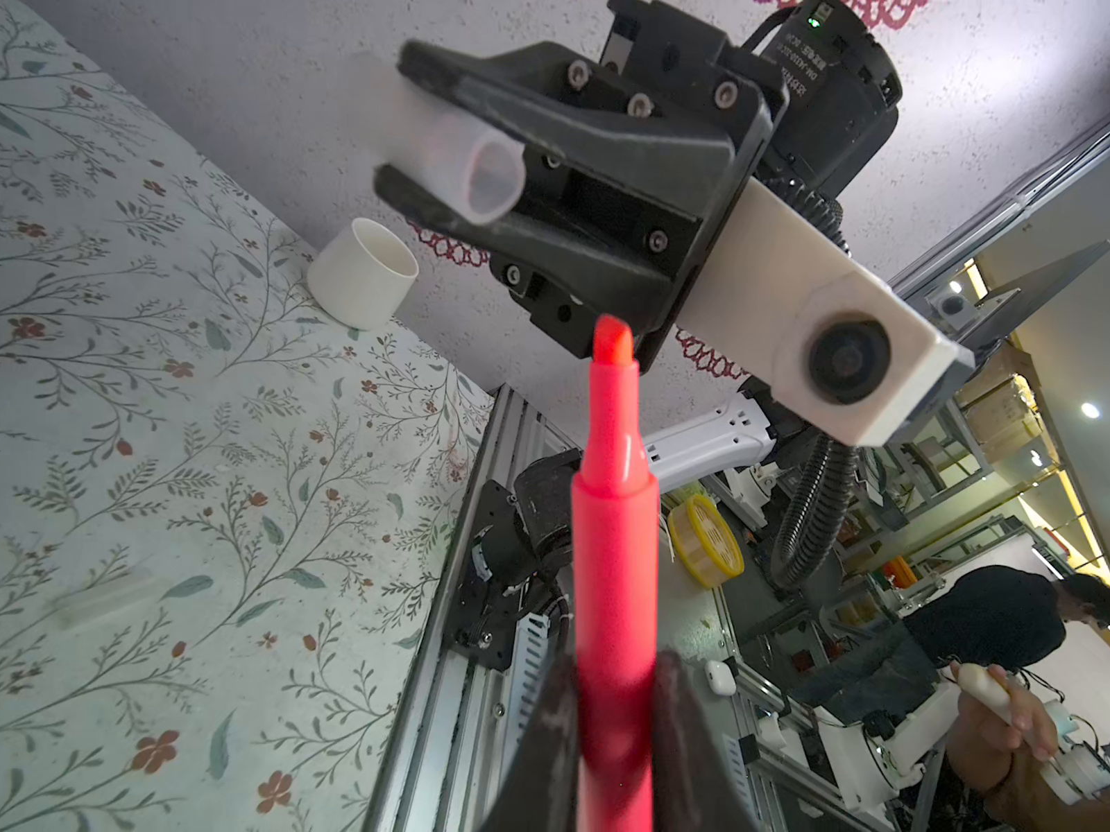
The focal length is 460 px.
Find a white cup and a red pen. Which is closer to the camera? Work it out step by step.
White cup: pixel (365, 267), depth ≈ 49.7 cm
Red pen: pixel (615, 487), depth ≈ 7.9 cm
Depths: 7.9 < 49.7
Closer: red pen
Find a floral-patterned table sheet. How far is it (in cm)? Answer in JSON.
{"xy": [236, 448], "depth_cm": 36.3}
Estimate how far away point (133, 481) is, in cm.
29.9
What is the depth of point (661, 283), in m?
0.142
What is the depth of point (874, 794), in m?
0.770
